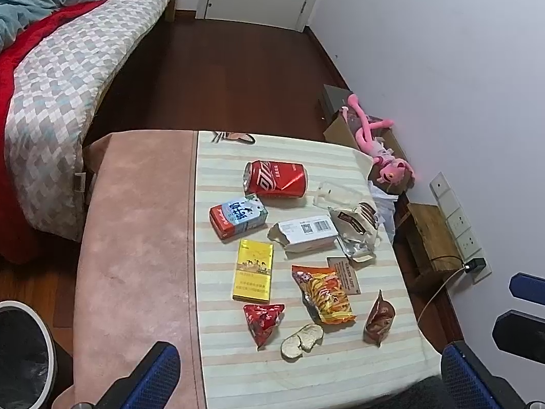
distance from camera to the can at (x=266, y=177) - 53.2 cm
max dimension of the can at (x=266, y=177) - 11.4 cm
